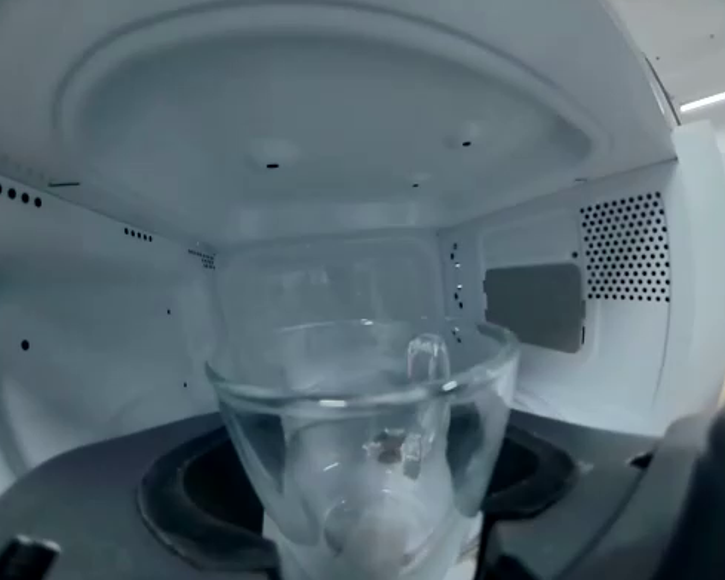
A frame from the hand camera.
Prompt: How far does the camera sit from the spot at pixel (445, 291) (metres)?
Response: Around 0.298 m.

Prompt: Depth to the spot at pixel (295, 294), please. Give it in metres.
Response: Around 0.260 m.

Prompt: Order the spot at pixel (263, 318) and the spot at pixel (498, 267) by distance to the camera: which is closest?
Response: The spot at pixel (498, 267).

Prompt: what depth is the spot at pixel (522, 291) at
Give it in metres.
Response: Around 0.179 m.

